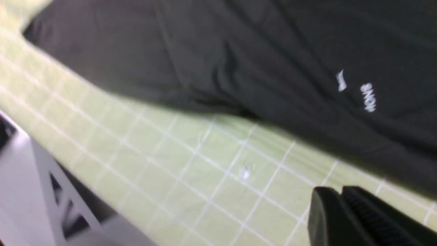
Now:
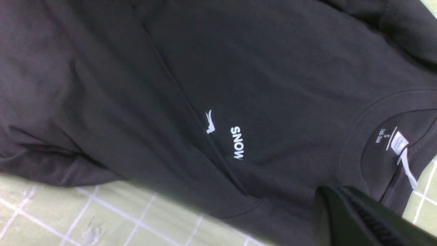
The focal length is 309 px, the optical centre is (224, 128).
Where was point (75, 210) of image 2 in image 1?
[233, 153]
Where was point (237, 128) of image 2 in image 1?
[367, 85]
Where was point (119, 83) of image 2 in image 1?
[262, 54]
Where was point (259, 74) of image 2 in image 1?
[391, 33]
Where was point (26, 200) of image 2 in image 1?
[199, 144]
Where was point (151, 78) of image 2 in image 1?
[288, 47]
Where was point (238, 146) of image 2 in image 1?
[369, 101]
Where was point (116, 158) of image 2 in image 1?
[262, 112]
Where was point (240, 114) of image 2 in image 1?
[371, 73]
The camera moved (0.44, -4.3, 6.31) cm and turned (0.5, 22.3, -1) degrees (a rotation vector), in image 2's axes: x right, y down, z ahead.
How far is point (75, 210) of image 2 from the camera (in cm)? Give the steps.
Same point in image 1: (233, 153)
Lens distortion: small
Without the rotation = (233, 153) rotated by (-0.5, -22.3, 1) degrees = (107, 157)
Shift in y = 157 - 210 = -53 px
Pixels from centre = 157 - 128 = 29 px
Depth = (focal length × move down - pixels from centre × move ahead) / shift = (309 × (-4.3) - 29 × 6.31) / (-53) = (-1328.7 - 182.99) / (-53) = -1511.69 / (-53) = 28.5 cm
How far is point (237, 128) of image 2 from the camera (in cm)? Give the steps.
Same point in image 1: (367, 85)
Lens distortion: small
Without the rotation = (367, 85) rotated by (-0.5, -22.3, 1) degrees = (238, 93)
Shift in y = 93 - 128 = -35 px
Pixels from centre = 93 - 128 = -35 px
Depth = (focal length × move down - pixels from centre × move ahead) / shift = (309 × (-4.3) - (-35) × 6.31) / (-35) = (-1328.7 - (-220.85)) / (-35) = -1107.85 / (-35) = 31.7 cm
